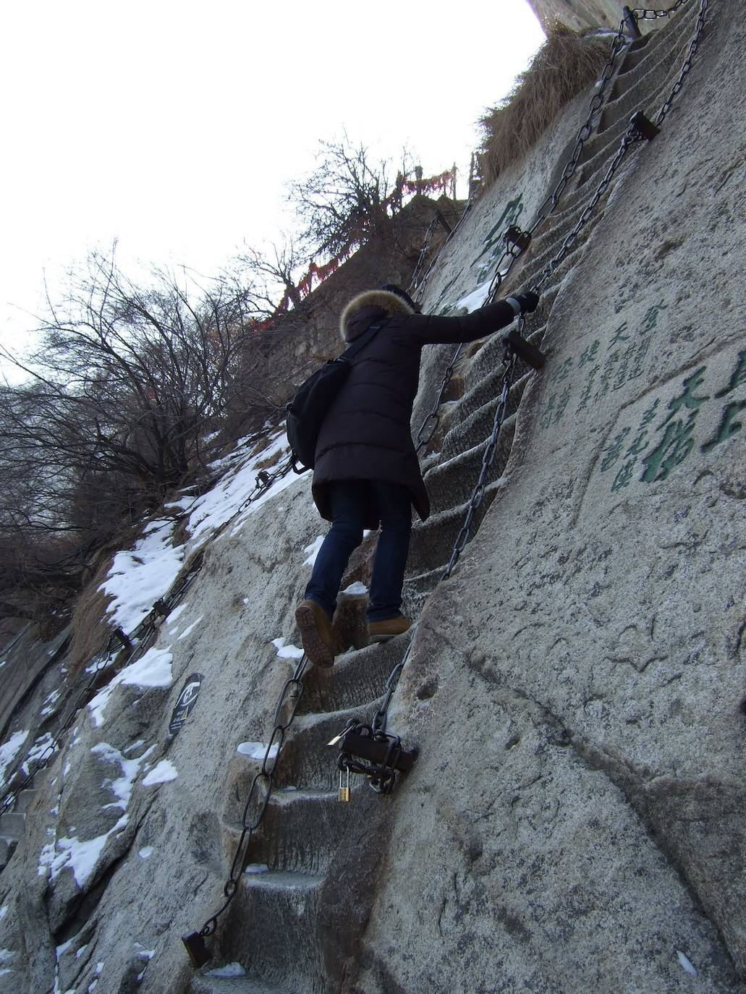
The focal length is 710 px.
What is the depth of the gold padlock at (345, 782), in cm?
240.0
